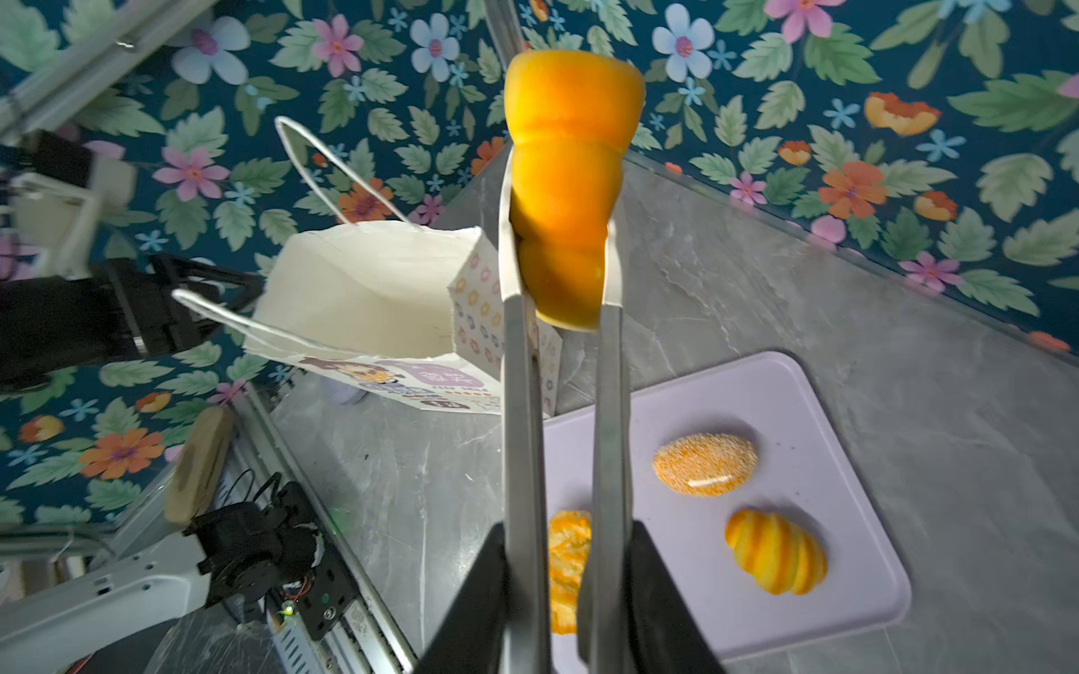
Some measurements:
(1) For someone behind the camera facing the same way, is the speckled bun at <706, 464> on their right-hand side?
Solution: yes
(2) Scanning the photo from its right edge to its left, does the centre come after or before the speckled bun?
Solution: after
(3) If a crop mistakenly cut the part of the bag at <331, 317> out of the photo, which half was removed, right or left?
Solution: left
